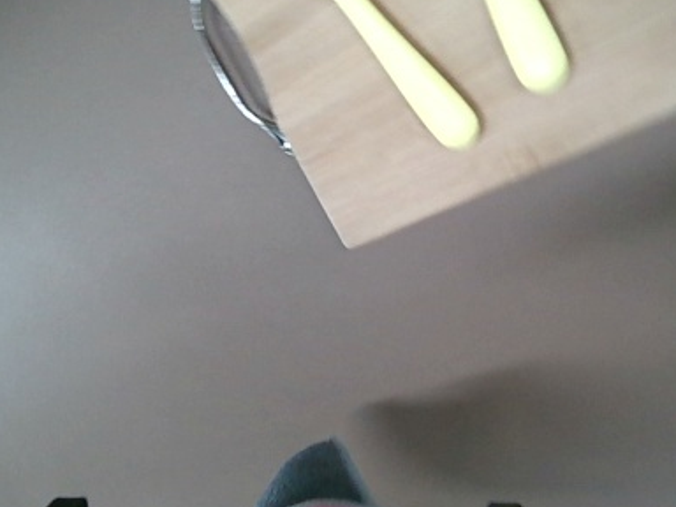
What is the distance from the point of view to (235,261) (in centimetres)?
42.7

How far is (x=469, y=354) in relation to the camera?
383mm

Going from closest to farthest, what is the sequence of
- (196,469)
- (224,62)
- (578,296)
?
(578,296) < (224,62) < (196,469)

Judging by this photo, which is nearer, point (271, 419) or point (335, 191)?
point (335, 191)

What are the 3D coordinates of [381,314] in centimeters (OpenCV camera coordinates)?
(2.5, 3.6, 39.7)

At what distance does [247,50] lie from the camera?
35.5 cm

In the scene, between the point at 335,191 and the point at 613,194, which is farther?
the point at 335,191

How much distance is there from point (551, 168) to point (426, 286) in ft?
0.31

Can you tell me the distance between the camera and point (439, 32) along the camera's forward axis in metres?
0.31

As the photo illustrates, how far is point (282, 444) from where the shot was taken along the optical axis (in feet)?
1.54

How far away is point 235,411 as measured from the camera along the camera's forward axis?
477mm

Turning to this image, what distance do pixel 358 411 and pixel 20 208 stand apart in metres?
0.28

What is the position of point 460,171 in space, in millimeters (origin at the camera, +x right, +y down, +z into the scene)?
(59, -40, 332)

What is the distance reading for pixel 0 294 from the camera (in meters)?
0.54

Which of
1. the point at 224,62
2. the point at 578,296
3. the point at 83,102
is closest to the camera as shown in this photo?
the point at 578,296

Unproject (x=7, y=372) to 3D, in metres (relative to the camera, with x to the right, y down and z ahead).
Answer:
(-0.279, 0.101, 0.572)

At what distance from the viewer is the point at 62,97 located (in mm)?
433

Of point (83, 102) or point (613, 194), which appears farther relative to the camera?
point (83, 102)

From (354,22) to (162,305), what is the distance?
242 millimetres

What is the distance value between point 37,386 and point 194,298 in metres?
0.20

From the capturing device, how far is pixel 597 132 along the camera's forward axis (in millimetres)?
301

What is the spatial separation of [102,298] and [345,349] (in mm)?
190

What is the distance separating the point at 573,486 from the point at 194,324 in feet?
0.85
